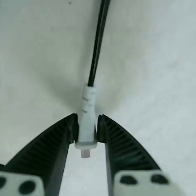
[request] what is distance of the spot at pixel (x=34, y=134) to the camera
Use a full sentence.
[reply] The camera is separated from the spot at pixel (x=34, y=134) by 14.3cm.
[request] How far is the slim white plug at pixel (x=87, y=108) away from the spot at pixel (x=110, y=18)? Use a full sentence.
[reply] In the real scene, the slim white plug at pixel (x=87, y=108) and the spot at pixel (x=110, y=18) are separated by 5.3cm, point to point.
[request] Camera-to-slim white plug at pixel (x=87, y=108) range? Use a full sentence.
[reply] The depth of the slim white plug at pixel (x=87, y=108) is 11.6cm.
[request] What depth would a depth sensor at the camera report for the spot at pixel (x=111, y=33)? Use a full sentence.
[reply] The depth of the spot at pixel (x=111, y=33) is 9.9cm.
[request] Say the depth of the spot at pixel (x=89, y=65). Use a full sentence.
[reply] From the lens, the spot at pixel (x=89, y=65) is about 11.0cm away.
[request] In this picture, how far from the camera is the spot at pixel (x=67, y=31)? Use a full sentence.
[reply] Seen from the camera, the spot at pixel (x=67, y=31) lies at a depth of 10.0cm.
